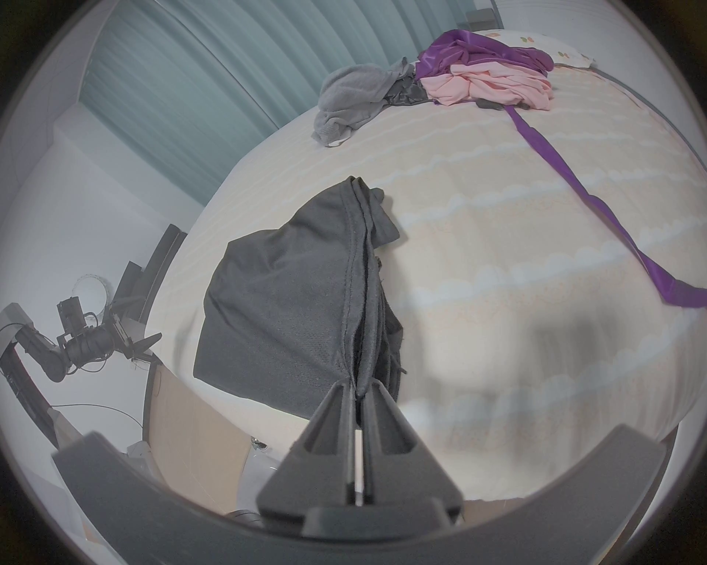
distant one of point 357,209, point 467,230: point 357,209
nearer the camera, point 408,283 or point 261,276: point 408,283
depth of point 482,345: 3.9 inches
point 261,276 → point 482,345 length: 8.4 inches
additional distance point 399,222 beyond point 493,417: 3.7 inches
